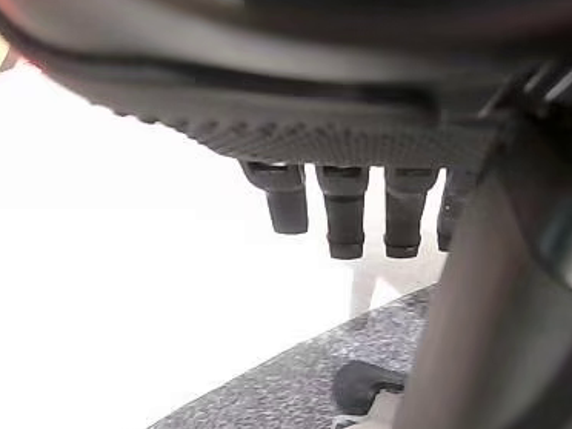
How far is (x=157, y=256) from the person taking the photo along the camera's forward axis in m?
0.562

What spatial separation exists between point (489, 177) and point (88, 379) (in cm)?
56.8

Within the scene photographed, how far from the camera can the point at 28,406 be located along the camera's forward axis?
1.782 feet

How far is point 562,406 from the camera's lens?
5.8cm

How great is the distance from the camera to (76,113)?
62.0 centimetres

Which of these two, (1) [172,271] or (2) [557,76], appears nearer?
(2) [557,76]

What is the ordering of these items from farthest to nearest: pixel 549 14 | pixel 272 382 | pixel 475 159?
pixel 272 382 → pixel 475 159 → pixel 549 14

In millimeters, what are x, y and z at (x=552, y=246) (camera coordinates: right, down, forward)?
(33, 4, 55)

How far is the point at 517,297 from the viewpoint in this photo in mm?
60

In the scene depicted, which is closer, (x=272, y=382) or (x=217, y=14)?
(x=217, y=14)

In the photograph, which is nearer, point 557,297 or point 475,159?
point 557,297

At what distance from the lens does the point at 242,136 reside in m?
0.083

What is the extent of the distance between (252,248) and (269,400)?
173 mm

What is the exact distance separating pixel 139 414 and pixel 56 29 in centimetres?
53.8

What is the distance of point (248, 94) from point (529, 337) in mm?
51

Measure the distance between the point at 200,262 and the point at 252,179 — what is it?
0.401m

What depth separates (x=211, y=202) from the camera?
564 millimetres

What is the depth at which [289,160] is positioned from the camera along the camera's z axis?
0.333ft

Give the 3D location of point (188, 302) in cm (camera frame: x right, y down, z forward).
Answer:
(-10.9, 10.0, 54.4)

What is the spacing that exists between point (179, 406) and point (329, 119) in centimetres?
51.7

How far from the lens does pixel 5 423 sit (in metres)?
0.543

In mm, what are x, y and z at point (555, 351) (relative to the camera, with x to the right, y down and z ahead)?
(36, 18, 57)

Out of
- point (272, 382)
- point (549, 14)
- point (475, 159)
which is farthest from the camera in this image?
point (272, 382)
